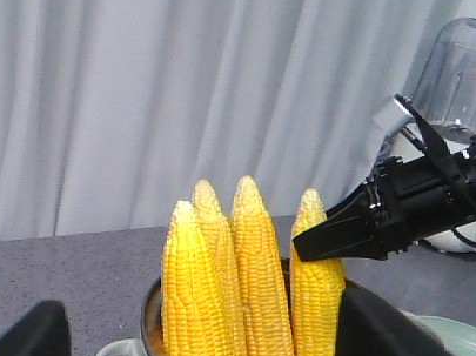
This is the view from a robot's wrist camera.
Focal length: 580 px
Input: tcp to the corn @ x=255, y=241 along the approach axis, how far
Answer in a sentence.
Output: The corn @ x=255, y=241 is 13.3 inches ahead.
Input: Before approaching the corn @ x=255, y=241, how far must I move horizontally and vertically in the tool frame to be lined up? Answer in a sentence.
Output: You'd move 2.0 inches right and 5.9 inches down.
